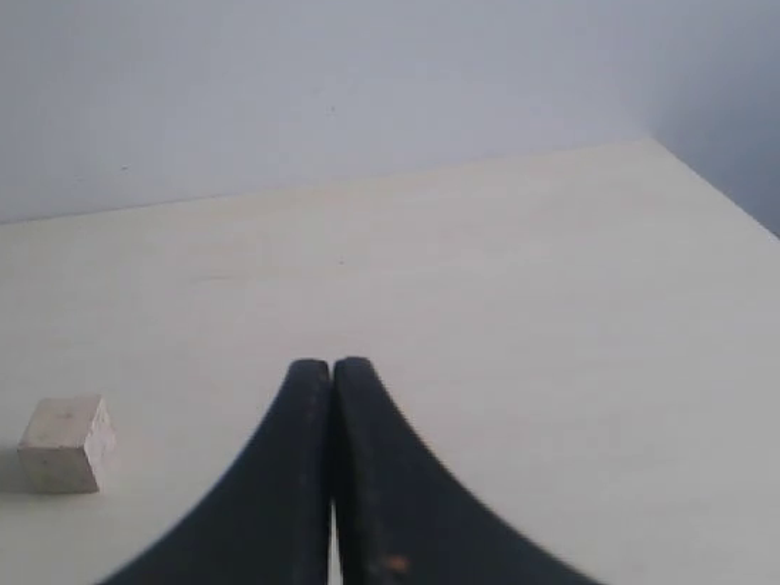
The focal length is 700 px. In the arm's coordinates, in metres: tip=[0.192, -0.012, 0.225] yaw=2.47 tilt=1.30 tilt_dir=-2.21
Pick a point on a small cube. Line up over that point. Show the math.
Small cube: pixel (66, 443)
Spot straight below the gripper: below the image
Gap right in the image: about -0.161 m
Gap up in the image: about 0.169 m
Image right, in the arm's axes = (cos(yaw), sin(yaw)) = (cos(2.47), sin(2.47)) = (-0.783, 0.622)
Image up, in the arm's axes = (-sin(yaw), cos(yaw)) = (-0.622, -0.783)
Move = gap right * image right + gap up * image up = -0.161 * (-0.783, 0.622) + 0.169 * (-0.622, -0.783) = (0.021, -0.232) m
Target = tip + move = (0.192, -0.012) + (0.021, -0.232) = (0.213, -0.244) m
Length of the move = sqrt(0.021^2 + (-0.232)^2) = 0.233 m
Already lined up (within 0.02 m)? 0.233 >= 0.02, so no
